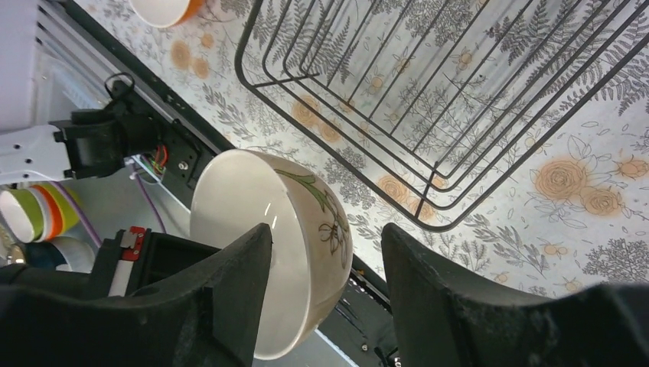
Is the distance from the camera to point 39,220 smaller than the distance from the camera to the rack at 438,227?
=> no
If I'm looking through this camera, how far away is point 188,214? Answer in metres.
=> 0.574 m
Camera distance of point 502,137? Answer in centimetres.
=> 33.8 cm
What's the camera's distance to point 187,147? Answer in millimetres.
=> 515 mm
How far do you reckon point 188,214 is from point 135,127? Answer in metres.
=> 0.168 m
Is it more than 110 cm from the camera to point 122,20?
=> no
